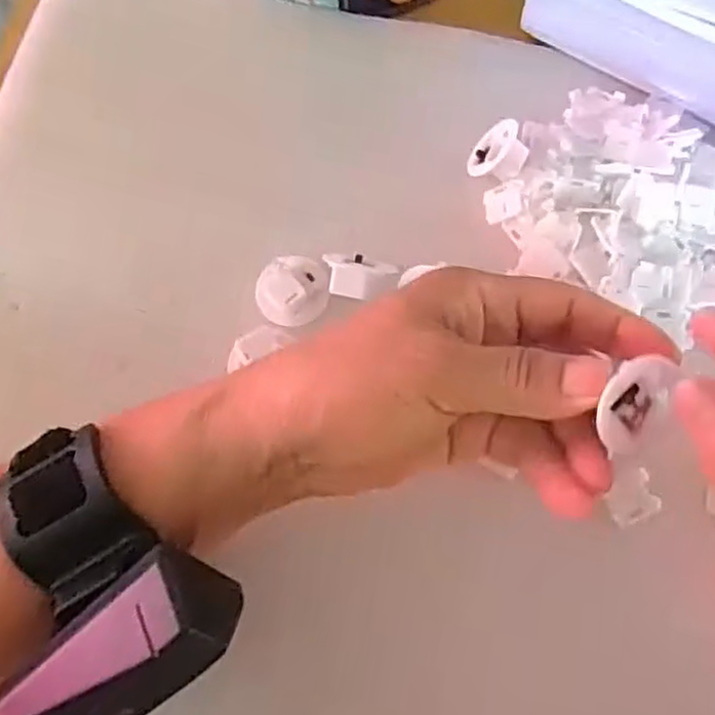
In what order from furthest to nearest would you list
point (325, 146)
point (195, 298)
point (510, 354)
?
point (325, 146) > point (195, 298) > point (510, 354)

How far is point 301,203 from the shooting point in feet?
1.181

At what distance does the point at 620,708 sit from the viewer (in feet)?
0.963

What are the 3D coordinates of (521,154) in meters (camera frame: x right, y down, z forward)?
(0.079, -0.098, 0.334)

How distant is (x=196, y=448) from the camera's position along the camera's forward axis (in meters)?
0.238

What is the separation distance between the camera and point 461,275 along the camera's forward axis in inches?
9.50

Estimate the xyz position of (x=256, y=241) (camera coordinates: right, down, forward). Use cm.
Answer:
(-4.8, -5.6, 35.0)

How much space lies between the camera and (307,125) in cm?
36.8

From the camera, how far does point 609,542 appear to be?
1.016 ft

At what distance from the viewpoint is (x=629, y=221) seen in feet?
1.079

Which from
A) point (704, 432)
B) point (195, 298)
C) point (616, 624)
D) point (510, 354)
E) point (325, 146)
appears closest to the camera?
point (704, 432)

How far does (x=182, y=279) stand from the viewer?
33.3 cm

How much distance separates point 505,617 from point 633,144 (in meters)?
0.226

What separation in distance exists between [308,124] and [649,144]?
0.562 ft

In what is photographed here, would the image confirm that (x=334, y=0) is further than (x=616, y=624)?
Yes

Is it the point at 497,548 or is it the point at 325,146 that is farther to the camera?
the point at 325,146

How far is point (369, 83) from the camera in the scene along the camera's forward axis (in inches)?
14.81

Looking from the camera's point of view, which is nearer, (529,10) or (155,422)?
(155,422)

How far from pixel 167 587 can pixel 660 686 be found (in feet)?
0.660

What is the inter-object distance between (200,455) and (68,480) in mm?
40

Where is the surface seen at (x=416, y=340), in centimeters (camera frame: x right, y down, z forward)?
(1.9, -0.6, 22.9)
